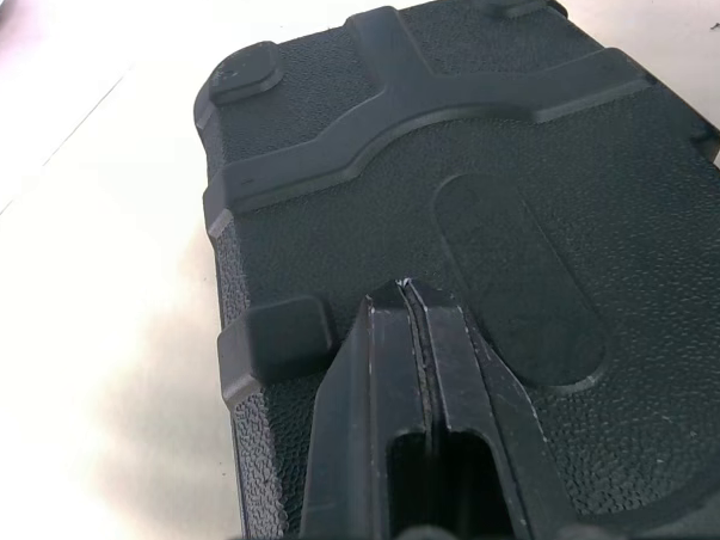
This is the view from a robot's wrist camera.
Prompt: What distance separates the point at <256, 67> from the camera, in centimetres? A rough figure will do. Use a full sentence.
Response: The range from the camera to the point at <256, 67> is 15 centimetres.

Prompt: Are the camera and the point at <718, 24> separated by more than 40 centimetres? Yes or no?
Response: no

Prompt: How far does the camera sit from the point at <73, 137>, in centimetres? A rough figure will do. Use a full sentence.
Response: The point at <73, 137> appears at a camera distance of 23 centimetres.

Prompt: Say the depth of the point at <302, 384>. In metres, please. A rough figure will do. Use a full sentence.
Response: Along the camera's viewing axis, the point at <302, 384> is 0.09 metres out.

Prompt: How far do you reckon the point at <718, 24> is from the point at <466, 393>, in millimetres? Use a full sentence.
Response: Measured point to point, the point at <718, 24> and the point at <466, 393> are 210 millimetres apart.

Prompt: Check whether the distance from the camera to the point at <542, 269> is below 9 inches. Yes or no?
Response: yes

